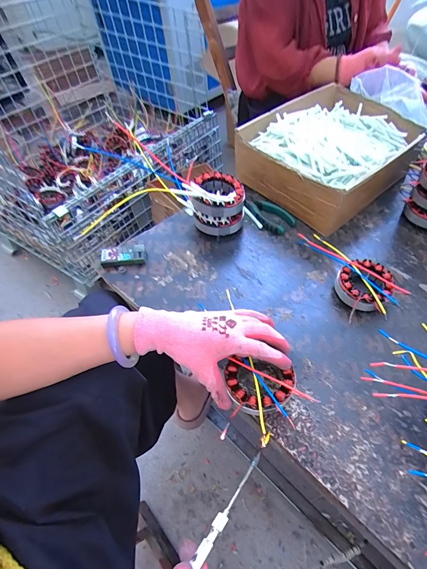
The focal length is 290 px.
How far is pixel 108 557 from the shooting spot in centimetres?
31.4

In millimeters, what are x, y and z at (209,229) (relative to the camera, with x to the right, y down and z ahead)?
(1, -79, 533)

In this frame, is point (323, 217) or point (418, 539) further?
point (323, 217)

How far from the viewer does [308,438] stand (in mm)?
306

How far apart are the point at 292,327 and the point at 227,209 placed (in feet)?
0.708

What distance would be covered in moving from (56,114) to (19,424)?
4.961 ft

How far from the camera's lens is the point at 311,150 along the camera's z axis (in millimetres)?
531

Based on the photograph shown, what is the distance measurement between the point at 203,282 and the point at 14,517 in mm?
364

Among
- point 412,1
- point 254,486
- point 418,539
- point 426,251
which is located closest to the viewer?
point 418,539

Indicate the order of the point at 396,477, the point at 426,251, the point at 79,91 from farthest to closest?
the point at 79,91 > the point at 426,251 > the point at 396,477

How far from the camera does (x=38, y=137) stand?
1556 millimetres

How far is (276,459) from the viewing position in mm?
726

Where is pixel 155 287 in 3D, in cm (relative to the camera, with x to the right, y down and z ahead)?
(-8.3, 1.7, 47.9)

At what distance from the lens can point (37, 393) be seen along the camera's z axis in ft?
1.133

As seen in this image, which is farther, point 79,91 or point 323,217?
point 79,91

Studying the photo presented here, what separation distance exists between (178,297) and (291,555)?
2.301ft

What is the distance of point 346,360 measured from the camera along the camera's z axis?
1.234 ft

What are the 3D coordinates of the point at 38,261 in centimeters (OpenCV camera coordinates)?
(-71.5, -5.2, 142.4)

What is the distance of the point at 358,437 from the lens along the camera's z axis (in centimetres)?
30.2

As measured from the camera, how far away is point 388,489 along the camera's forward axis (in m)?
0.260

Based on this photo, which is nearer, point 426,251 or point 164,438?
point 426,251

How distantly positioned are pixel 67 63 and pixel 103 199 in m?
0.813

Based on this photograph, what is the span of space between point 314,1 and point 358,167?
1.770ft
